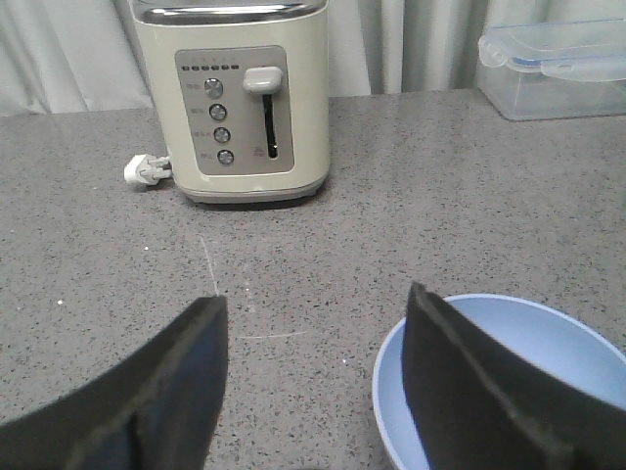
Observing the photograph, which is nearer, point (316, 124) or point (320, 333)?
point (320, 333)

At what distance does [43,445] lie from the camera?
0.061 metres

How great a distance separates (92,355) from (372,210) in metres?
0.257

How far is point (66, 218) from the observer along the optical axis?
458 millimetres

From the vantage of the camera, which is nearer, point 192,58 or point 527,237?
point 192,58

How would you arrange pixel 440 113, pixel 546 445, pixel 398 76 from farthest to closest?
pixel 398 76 > pixel 440 113 > pixel 546 445

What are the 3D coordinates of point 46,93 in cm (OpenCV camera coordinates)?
(-35.4, -15.8, 64.0)

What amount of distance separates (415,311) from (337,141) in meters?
0.460

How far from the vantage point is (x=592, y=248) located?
0.394 metres

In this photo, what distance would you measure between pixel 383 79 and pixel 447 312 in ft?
1.958

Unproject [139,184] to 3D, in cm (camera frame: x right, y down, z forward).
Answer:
(-18.0, -3.0, 49.8)

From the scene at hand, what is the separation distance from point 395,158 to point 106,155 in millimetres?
328

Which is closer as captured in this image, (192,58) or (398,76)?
(192,58)

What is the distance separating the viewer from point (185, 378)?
0.282 ft

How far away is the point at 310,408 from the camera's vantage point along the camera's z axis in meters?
0.291

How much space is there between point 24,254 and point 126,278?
0.105m

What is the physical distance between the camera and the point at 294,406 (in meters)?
0.293

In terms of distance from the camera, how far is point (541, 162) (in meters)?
0.502

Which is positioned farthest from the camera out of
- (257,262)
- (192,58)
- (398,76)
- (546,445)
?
(398,76)

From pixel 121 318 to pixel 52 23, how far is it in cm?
42.1

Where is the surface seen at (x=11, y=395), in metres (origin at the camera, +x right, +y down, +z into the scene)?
(-0.193, 0.116, 0.308)

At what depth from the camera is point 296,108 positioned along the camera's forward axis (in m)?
0.388

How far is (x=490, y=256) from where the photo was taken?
0.391 meters
